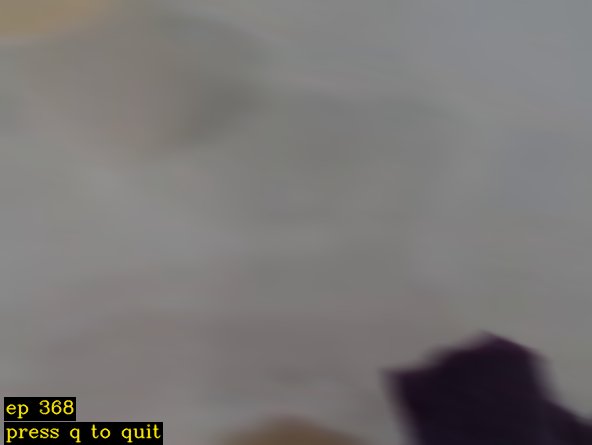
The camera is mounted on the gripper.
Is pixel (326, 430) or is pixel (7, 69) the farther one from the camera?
pixel (7, 69)
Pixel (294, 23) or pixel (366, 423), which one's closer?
pixel (366, 423)
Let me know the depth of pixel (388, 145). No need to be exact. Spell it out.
thirty-one centimetres
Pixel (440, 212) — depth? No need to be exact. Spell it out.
thirty centimetres
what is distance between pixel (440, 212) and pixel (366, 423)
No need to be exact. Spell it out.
eight centimetres
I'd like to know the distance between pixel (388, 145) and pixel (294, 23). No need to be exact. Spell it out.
seven centimetres
